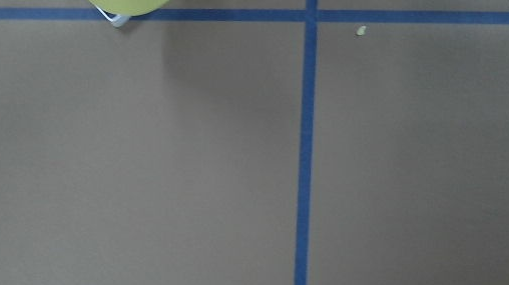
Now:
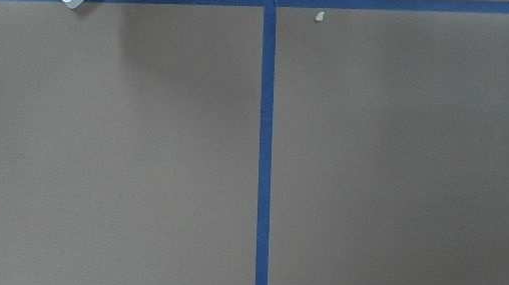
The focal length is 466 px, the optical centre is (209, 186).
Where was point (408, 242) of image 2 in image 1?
[451, 259]
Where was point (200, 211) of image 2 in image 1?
[239, 224]
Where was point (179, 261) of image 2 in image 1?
[218, 273]
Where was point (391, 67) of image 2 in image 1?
[433, 81]
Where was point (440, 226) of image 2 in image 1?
[485, 243]
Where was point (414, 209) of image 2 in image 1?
[457, 225]
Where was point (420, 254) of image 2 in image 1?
[464, 271]
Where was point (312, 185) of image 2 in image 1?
[352, 199]
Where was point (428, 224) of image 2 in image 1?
[472, 241]
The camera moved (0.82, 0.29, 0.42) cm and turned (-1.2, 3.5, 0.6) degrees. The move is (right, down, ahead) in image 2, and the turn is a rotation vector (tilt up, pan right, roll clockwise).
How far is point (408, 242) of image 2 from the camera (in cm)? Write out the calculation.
Match in image 1: (451, 259)
Lens distortion: small
Without the rotation = (451, 259) rotated by (1.2, -3.5, -0.6) degrees = (416, 245)
Shift in x = 416 − 408 = 8 px, too small to triangulate
Depth by eye ≈ 36.9 cm
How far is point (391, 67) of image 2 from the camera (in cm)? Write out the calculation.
Match in image 1: (433, 81)
Lens distortion: small
Without the rotation = (433, 81) rotated by (1.2, -3.5, -0.6) degrees = (399, 72)
Shift in x = 399 − 391 = 8 px, too small to triangulate
Depth by eye ≈ 36.6 cm
